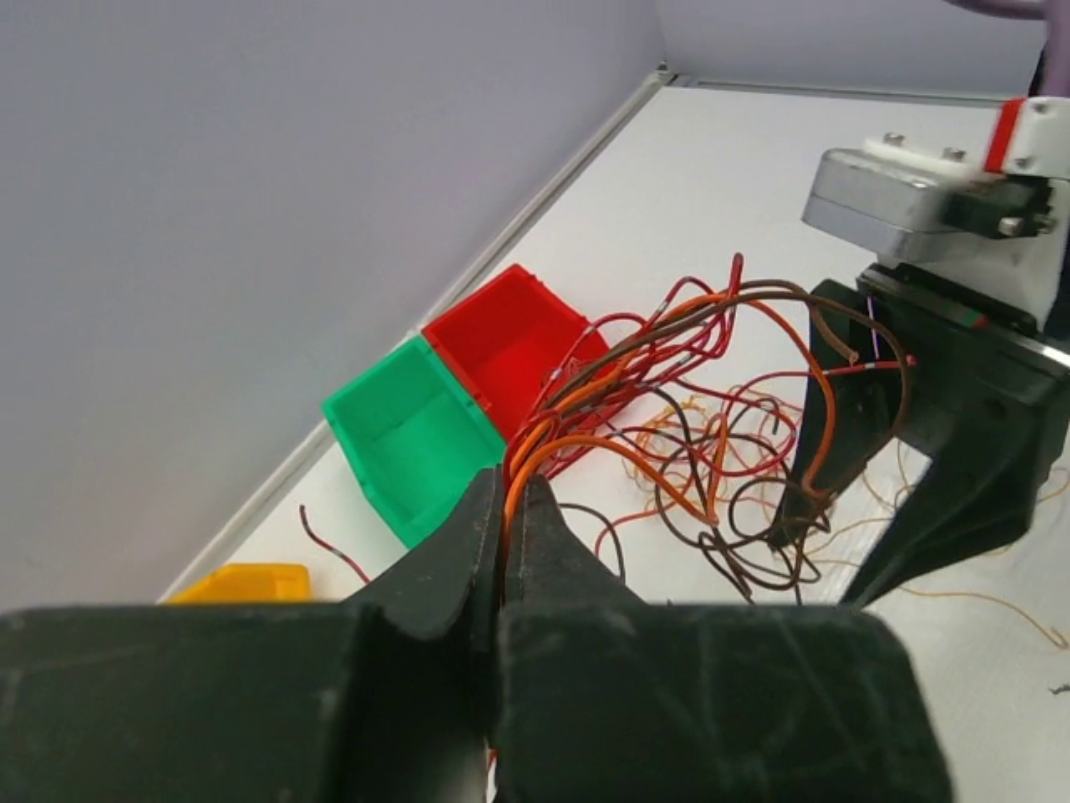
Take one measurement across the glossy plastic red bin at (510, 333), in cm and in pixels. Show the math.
True size ≈ 11.1 cm
Opposite edges: (476, 292), (546, 380)
Apparent size = sqrt((546 - 476)^2 + (380 - 292)^2) = 112 px
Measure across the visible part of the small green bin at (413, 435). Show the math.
True size ≈ 11.8 cm
Opposite edges: (360, 481), (468, 395)
Apparent size = sqrt((468 - 360)^2 + (481 - 395)^2) = 138 px
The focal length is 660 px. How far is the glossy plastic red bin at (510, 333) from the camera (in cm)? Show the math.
Distance = focal length * true size / apparent size = 660 * 11.1 / 112 = 65.4 cm
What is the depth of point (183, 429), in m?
0.634
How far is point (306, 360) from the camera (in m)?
0.708
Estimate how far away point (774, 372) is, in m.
0.568
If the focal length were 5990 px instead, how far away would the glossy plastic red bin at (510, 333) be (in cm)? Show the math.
Distance = focal length * true size / apparent size = 5990 * 11.1 / 112 = 593.7 cm
